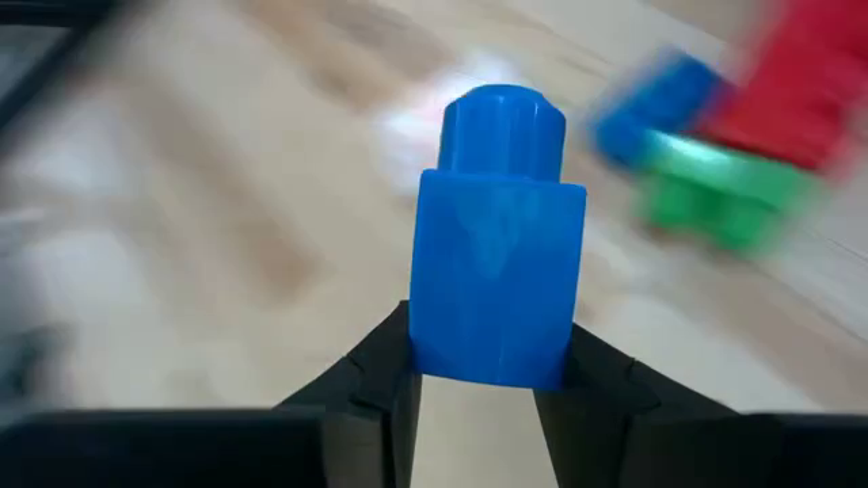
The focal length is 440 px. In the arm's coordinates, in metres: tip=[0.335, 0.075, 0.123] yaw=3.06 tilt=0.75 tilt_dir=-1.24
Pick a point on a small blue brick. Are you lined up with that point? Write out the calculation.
Small blue brick: at (501, 251)
Going straight down, the gripper lands at: (477, 320)
Gap right in the image ≈ 0.012 m
Gap up in the image ≈ 0.009 m
Image right, in the arm's axes = (cos(yaw), sin(yaw)) = (cos(3.06), sin(3.06)) = (-0.997, 0.082)
Image up, in the arm's axes = (-sin(yaw), cos(yaw)) = (-0.082, -0.997)
Move = gap right · image right + gap up · image up = 0.012 · (-0.997, 0.082) + 0.009 · (-0.082, -0.997) = (-0.013, -0.008) m
New position = tip + move = (0.335, 0.075) + (-0.013, -0.008) = (0.322, 0.067) m
Length of the move = √((-0.013)² + (-0.008)²) = 0.015 m
Lined up (within 0.02 m)? 0.015 < 0.02, so yes
